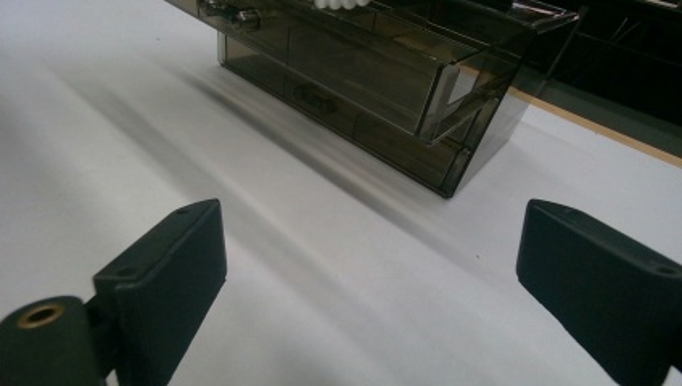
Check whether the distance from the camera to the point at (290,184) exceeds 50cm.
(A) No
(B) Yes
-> A
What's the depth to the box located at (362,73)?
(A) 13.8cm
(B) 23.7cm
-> A
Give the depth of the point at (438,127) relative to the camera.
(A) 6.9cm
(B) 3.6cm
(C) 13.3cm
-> C
